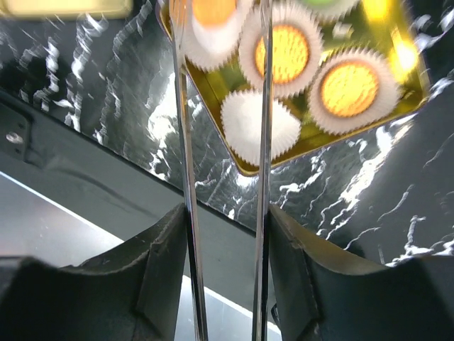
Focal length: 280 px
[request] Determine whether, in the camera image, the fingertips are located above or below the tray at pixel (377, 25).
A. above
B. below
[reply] B. below
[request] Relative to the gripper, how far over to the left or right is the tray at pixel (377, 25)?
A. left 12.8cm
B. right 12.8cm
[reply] B. right 12.8cm
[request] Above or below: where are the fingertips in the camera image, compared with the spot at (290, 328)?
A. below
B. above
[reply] B. above
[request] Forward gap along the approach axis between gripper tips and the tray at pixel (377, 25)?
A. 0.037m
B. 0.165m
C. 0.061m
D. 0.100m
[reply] B. 0.165m
